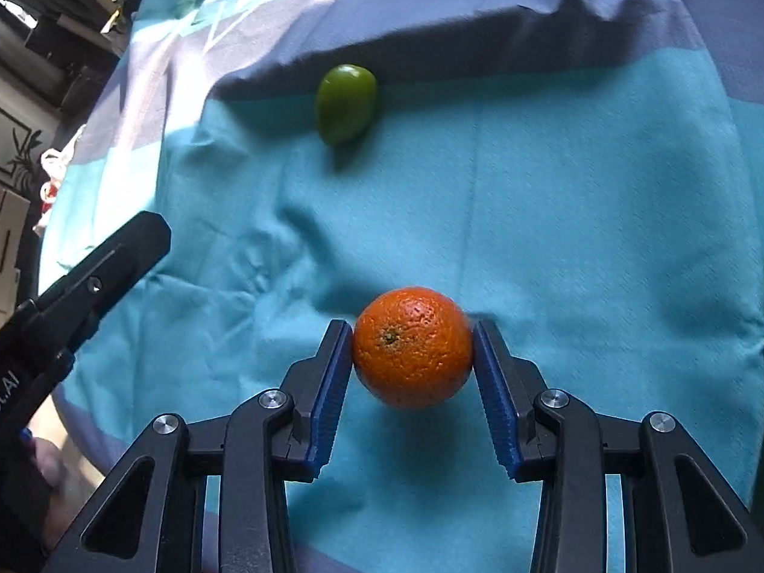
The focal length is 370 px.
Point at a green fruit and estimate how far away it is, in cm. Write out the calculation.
Location: (348, 111)
Opposite edges: (315, 105), (377, 105)
Size in pixels = 377 − 315 = 62 px
Physical size ≈ 3.3 cm
Depth = focal length × physical size / size in pixels = 370 × 3.3 / 62 = 19.7 cm
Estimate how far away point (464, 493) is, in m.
0.121
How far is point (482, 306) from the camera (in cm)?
14.9
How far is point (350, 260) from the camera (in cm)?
17.1
